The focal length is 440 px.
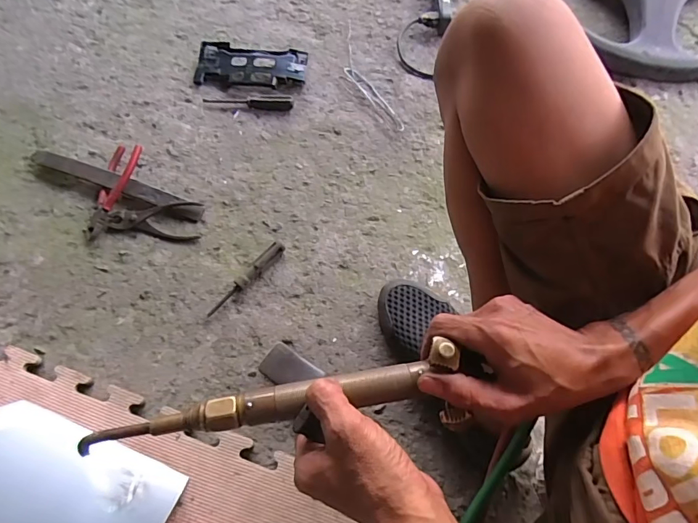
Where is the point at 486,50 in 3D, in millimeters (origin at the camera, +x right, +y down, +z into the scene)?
(107, -164, 340)

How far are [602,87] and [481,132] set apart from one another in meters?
0.094

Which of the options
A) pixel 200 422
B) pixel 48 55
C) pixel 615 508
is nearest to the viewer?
pixel 615 508

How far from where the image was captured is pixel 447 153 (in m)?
0.420

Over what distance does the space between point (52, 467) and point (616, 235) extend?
612 mm

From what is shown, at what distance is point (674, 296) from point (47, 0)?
3.957 feet

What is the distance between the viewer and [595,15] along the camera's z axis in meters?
0.957

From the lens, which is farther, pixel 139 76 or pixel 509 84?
pixel 139 76

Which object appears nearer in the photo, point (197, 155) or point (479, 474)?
point (479, 474)

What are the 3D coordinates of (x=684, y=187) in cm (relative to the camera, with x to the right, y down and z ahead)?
(59.2, -13.0, 77.3)

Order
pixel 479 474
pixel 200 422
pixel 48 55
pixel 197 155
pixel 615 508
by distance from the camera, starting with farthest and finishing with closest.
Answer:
1. pixel 48 55
2. pixel 197 155
3. pixel 479 474
4. pixel 200 422
5. pixel 615 508

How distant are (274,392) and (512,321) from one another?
0.619 ft

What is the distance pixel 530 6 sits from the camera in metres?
0.338

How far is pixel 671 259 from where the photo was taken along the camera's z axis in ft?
1.112

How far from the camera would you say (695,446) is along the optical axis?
238 mm

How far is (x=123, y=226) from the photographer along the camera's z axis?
0.697 m

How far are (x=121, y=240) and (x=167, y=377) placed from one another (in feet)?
0.779

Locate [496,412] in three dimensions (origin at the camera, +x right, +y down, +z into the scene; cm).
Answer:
(10.4, 10.7, 30.9)

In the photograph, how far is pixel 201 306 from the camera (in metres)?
0.649

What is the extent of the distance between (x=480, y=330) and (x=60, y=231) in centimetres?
68.5

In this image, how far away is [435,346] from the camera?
331 mm

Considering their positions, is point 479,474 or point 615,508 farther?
point 479,474

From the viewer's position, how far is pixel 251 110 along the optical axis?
0.798 meters
